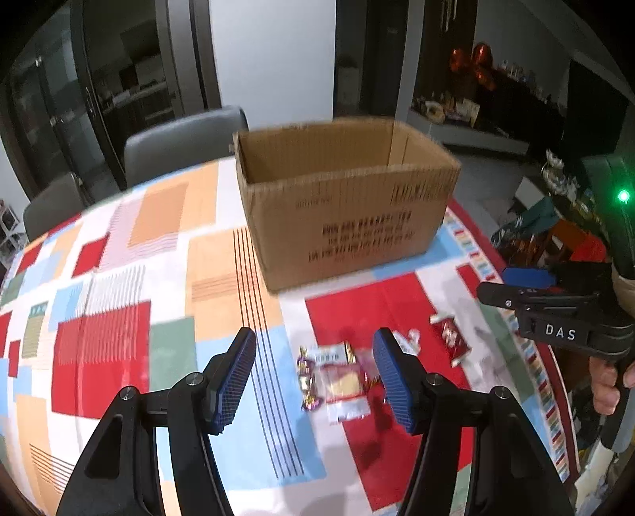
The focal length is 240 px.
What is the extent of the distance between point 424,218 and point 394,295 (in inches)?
4.08

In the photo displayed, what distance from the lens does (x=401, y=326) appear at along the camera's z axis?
0.894 feet

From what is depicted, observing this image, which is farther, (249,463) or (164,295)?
(164,295)

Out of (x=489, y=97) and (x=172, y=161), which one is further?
(x=489, y=97)

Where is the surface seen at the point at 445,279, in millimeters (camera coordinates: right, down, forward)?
(186, 14, 310)

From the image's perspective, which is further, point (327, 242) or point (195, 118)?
point (195, 118)

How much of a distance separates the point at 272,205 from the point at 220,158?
46.5 cm

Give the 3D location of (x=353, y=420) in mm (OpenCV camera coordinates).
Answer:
(39, 152, 211)

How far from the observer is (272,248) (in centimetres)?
23.0

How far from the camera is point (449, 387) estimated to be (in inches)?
2.79

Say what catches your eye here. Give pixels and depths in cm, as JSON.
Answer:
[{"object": "yellow cake", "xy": [343, 381], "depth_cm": 22.9}, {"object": "red packet", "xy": [451, 339], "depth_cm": 24.3}, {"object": "open cardboard box", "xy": [345, 206], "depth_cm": 21.5}]

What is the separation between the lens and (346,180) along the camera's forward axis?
0.191 meters

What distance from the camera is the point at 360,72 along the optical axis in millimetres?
2452

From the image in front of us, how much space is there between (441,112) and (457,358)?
7.203 ft

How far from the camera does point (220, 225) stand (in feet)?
1.220

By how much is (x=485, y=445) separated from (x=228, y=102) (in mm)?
1364

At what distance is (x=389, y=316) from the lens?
280mm

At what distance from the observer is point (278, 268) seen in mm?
257
